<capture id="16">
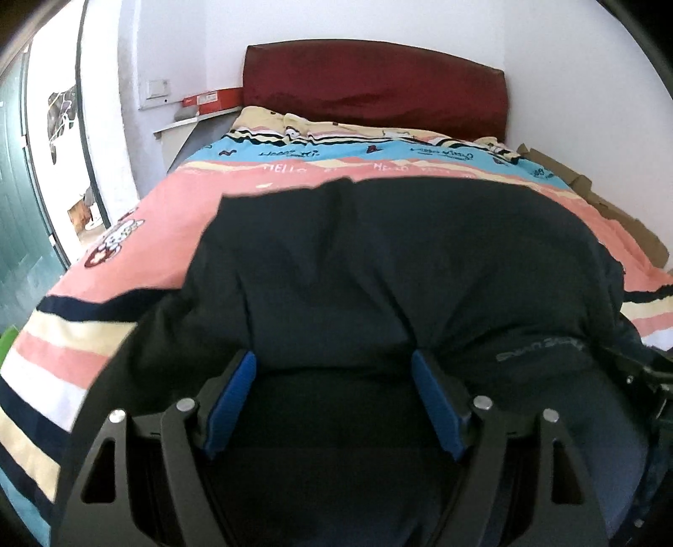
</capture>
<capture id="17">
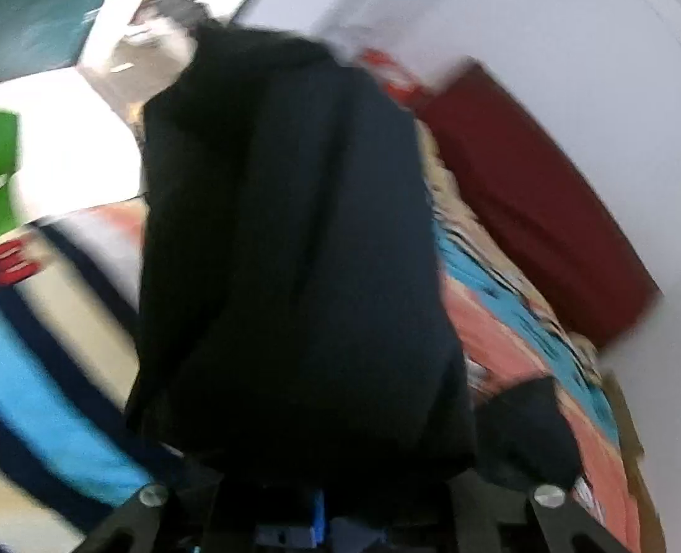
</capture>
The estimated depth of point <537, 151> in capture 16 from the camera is 86.3 centimeters.
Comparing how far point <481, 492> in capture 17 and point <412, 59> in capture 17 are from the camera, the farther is point <412, 59> in capture 17.
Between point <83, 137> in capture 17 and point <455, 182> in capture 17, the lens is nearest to point <83, 137> in capture 17.
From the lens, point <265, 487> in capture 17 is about 6.8 centimeters away.
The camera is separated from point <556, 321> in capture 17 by 138.8 centimeters.
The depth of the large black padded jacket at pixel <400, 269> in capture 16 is 12.8 centimeters.
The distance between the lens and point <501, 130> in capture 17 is 138.1 centimeters.
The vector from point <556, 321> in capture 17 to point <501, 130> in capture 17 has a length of 82.1 centimeters.
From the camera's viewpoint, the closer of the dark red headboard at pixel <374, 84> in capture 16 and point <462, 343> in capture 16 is point <462, 343> in capture 16.
